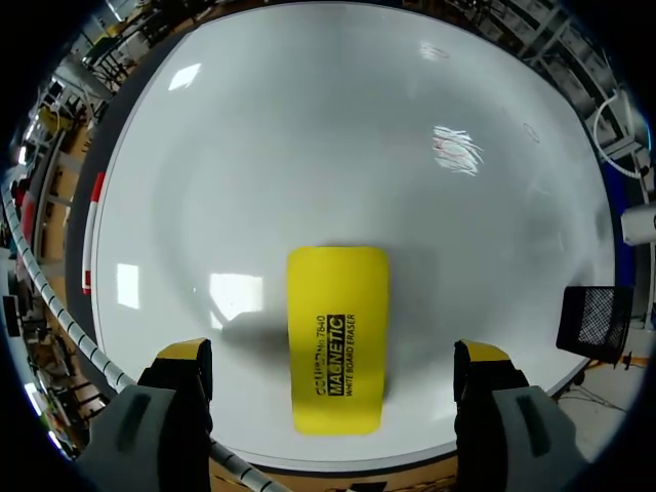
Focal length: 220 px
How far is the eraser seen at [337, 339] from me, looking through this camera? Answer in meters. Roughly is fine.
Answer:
about 0.10 meters
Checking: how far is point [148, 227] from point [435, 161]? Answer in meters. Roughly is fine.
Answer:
about 0.23 meters
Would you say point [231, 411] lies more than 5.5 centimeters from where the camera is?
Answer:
yes
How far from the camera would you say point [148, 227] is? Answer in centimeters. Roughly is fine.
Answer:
about 13 centimeters
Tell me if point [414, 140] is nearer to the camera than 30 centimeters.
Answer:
yes
